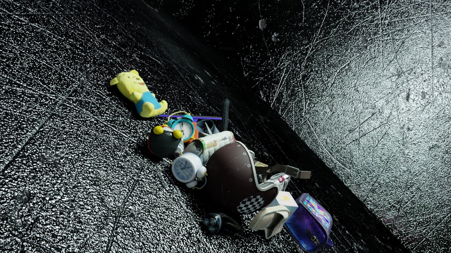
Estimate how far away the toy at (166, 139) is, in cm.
100.7
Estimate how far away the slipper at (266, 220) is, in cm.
108.9
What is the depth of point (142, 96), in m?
1.113
